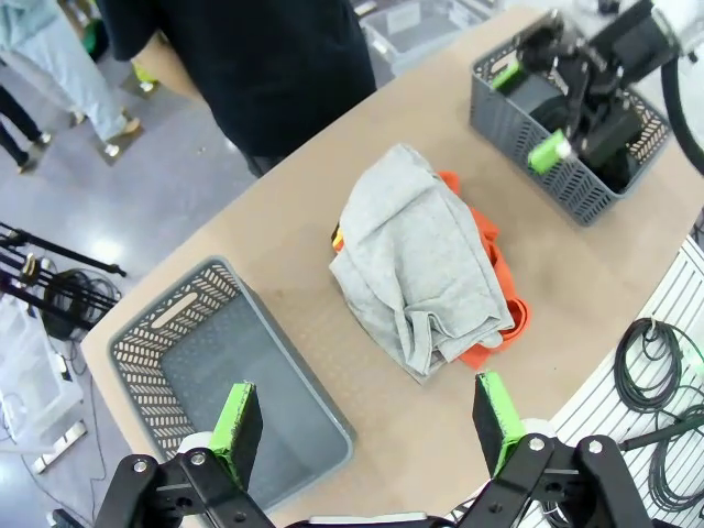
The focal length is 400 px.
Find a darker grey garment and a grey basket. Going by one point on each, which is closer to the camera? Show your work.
Darker grey garment: at (411, 270), depth: about 49.6 cm
Grey basket: at (209, 336), depth: about 58.7 cm
Comparison: 49.6 < 58.7
Closer to the camera: darker grey garment
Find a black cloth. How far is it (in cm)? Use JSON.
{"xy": [277, 66], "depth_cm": 61.4}
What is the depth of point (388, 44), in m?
1.699
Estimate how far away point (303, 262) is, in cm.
60.8
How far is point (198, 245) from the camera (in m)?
0.644
